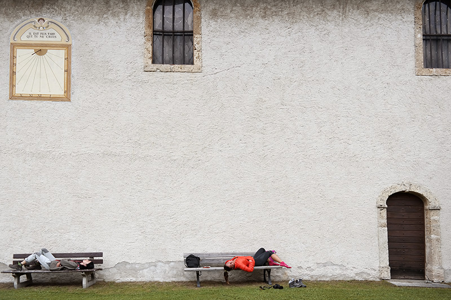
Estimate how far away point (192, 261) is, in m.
7.61
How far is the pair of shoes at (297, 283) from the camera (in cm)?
765.2
